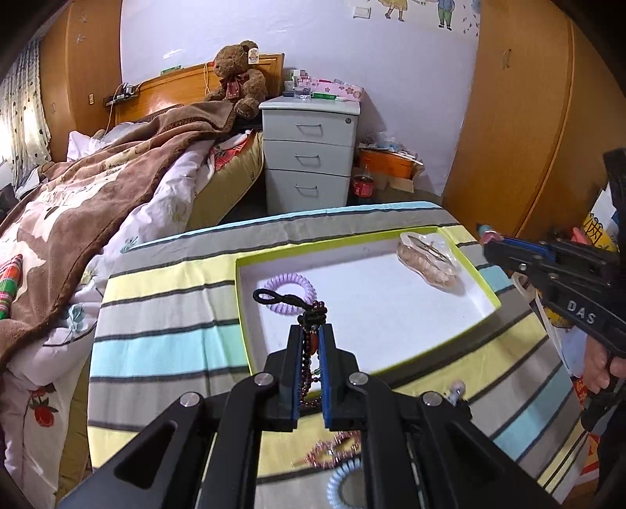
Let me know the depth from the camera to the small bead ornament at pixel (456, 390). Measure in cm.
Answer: It's roughly 17.0cm from the lens.
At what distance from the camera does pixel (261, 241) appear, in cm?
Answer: Roughly 31.2cm from the viewpoint.
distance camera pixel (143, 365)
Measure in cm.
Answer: Roughly 18.3cm.
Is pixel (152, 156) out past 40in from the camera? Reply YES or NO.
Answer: NO
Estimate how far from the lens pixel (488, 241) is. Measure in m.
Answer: Depth: 0.143m.
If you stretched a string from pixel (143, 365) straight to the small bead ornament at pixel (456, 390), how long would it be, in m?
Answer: approx 0.300m
